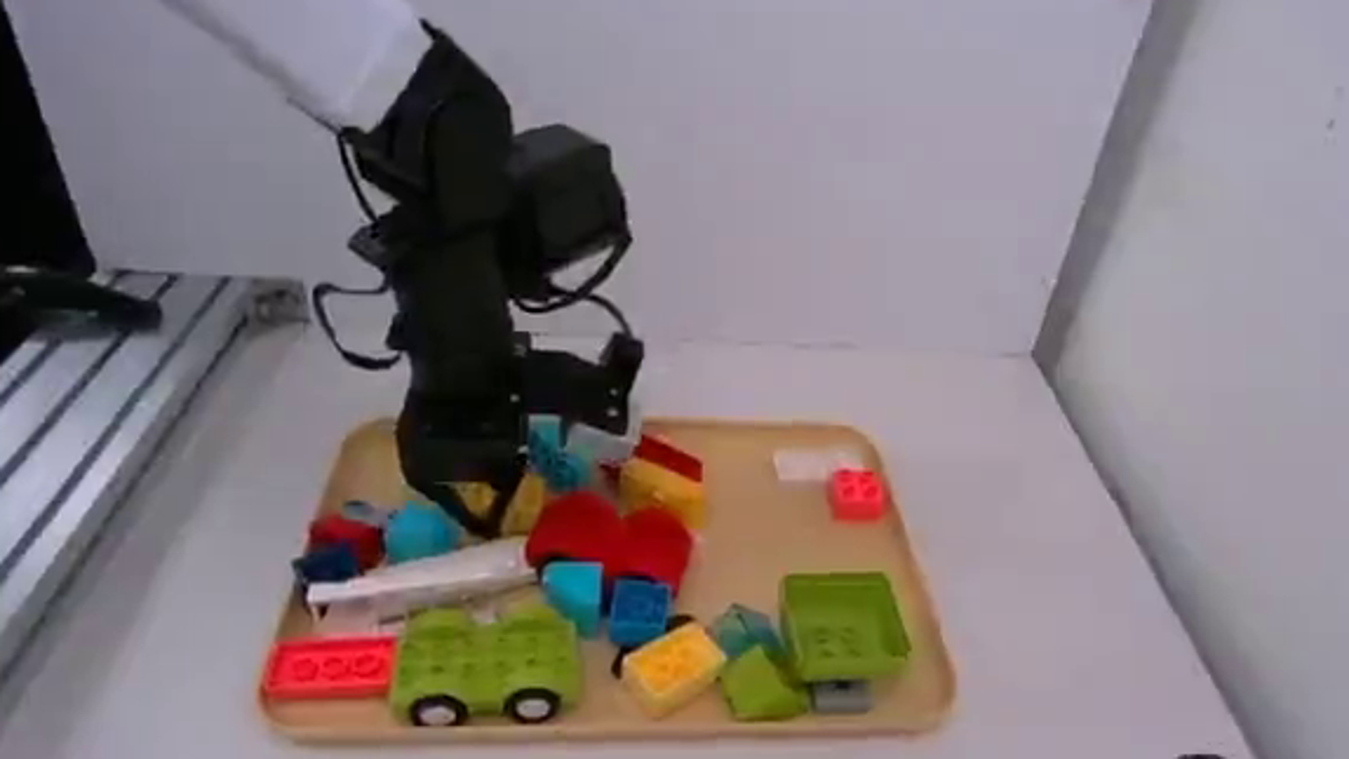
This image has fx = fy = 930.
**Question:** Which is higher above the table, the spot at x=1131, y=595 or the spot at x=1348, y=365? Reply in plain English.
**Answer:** The one that's higher is the spot at x=1348, y=365.

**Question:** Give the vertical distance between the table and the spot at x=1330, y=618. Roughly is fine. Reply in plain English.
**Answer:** The spot at x=1330, y=618 is 8 cm above the table.

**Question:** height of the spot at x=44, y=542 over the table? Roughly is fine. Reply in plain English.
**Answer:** Measured up from the table, the spot at x=44, y=542 is at 3 cm.

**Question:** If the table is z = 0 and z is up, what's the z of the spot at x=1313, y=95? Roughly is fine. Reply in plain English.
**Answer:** Measured up from the table, the spot at x=1313, y=95 is at 29 cm.

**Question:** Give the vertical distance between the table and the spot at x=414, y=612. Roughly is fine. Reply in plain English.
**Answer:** Relative to the table, the height of the spot at x=414, y=612 is 2 cm.

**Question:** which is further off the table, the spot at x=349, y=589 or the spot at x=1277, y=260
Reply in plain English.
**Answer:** Of the spot at x=349, y=589 and the spot at x=1277, y=260, the spot at x=1277, y=260 is higher.

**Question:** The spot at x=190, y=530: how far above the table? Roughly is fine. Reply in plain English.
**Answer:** The spot at x=190, y=530 is 0 cm above the table.

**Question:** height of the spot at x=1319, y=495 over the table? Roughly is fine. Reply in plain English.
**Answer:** The spot at x=1319, y=495 is 12 cm above the table.

